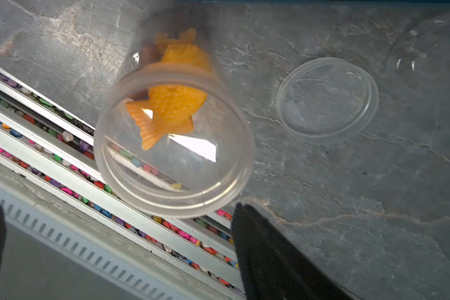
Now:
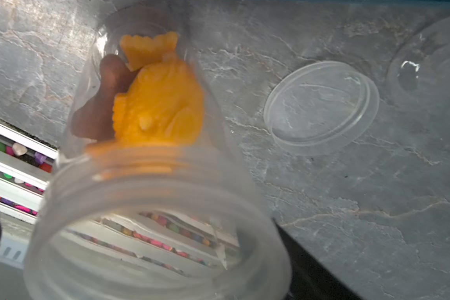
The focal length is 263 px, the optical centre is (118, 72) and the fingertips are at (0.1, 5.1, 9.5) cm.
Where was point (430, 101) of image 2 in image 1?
[434, 96]
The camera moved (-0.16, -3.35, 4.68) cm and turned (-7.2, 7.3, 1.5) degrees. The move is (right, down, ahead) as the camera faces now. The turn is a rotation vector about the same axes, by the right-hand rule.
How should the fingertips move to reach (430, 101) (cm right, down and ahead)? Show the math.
Same point in image 1: (434, 96)
Lens distortion: small
Without the rotation = (434, 96) rotated by (7.2, -7.3, -1.5) degrees = (362, 55)
Parallax in x = 362 - 430 = -68 px
Pixels from centre = 362 - 118 = 244 px
Depth = (focal length * move right - pixels from centre * move ahead) / parallax = (263 * (-0.16) - 244 * 4.68) / (-68) = (-42.08 - 1141.92) / (-68) = -1184 / (-68) = 17.4 cm
Right of the camera = (x - centre x) * depth / focal length = (430 - 118) * 17.4 / 263 = 20.6 cm
Down from the camera = (y - centre y) * depth / focal length = (101 - 72) * 17.4 / 263 = 1.9 cm
From the fingertips = (right, down, depth) - fingertips = (20.6, 1.9, 17.4) - (0.1, 5.1, 9.5) = (20.5, -3.2, 7.9) cm
Would the fingertips close on that exact spot? no
